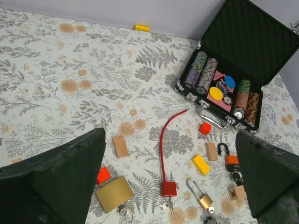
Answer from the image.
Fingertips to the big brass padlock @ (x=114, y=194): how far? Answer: 14.3 inches
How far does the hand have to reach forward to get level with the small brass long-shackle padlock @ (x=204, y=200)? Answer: 3.1 inches
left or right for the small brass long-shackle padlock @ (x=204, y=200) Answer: Right
